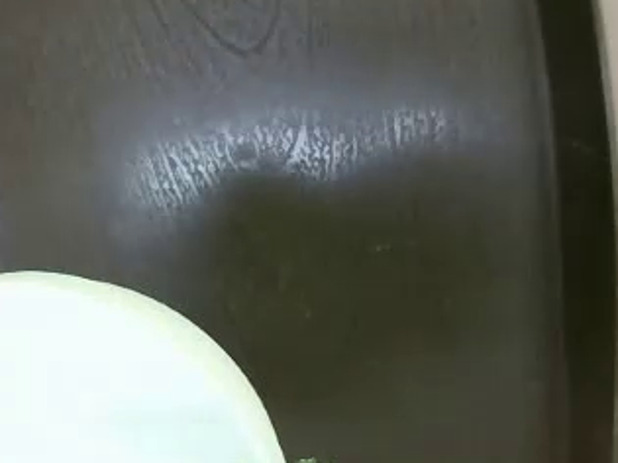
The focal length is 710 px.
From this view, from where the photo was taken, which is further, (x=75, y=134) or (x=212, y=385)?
(x=75, y=134)

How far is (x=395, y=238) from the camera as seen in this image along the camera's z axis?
28.8 centimetres

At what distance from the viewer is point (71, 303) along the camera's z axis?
141 millimetres

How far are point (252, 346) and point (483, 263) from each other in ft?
0.342

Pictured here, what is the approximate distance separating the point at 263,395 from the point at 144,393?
0.161 meters

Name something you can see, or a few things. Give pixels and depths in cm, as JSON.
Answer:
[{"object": "white bowl", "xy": [51, 456], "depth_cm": 16.2}]

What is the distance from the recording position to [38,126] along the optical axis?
0.295m

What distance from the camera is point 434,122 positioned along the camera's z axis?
278mm

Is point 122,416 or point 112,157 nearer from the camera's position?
point 122,416

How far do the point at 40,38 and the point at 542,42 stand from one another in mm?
208

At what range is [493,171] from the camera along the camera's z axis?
0.280 m

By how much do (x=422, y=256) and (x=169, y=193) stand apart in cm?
10.8

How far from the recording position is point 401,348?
297 millimetres

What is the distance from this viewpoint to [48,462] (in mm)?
163

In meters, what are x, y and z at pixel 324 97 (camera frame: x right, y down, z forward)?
(0.006, -0.054, 0.281)

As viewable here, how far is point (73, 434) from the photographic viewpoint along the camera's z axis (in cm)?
15.9

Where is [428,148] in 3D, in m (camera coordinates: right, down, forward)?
(0.048, -0.034, 0.280)
